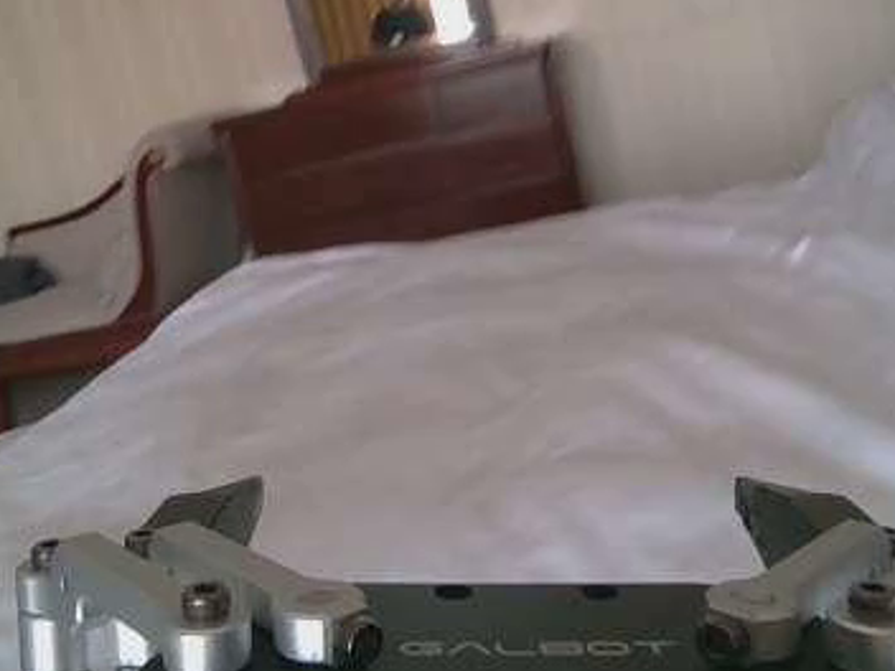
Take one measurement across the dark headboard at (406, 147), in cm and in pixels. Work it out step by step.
True span ≈ 108.9 cm
Opposite edges: (236, 182), (562, 117)
Apparent span = √((562 - 236)² + (182 - 117)²) = 332 px
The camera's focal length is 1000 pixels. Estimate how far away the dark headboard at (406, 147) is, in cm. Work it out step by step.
Depth = focal length × true span / apparent span = 1000 × 108.9 / 332 = 328.0 cm
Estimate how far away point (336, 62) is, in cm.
356.4
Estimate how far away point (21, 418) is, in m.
1.981
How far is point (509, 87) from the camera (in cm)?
306.1
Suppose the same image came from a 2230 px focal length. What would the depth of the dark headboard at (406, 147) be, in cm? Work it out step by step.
Depth = focal length × true span / apparent span = 2230 × 108.9 / 332 = 731.5 cm
